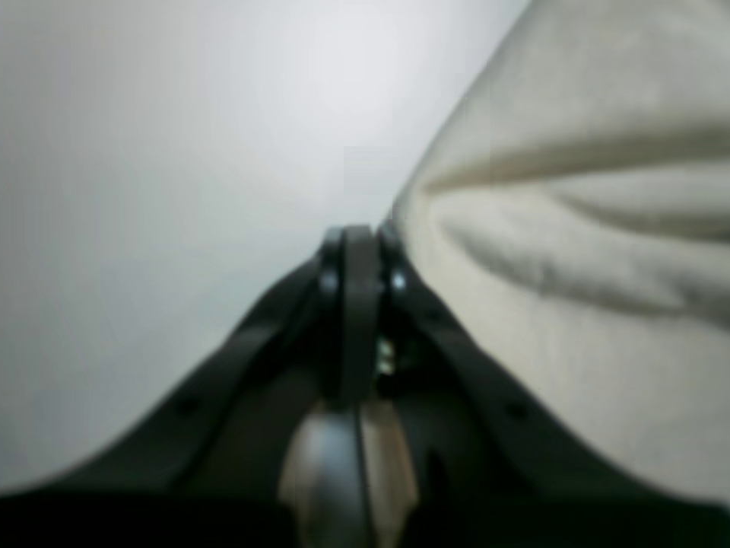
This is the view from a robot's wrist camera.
I want to know how far pixel (65, 220) is from the camera.
[1] 0.113m
[2] 0.170m
=> [1] 0.113m
Let me check the distance from pixel (65, 220) to pixel (169, 111).
[1] 0.069m
[2] 0.042m
=> [2] 0.042m
Tell me which of pixel (169, 111) and pixel (686, 146) is more distant from the lens.
[1] pixel (169, 111)
[2] pixel (686, 146)
=> [2] pixel (686, 146)
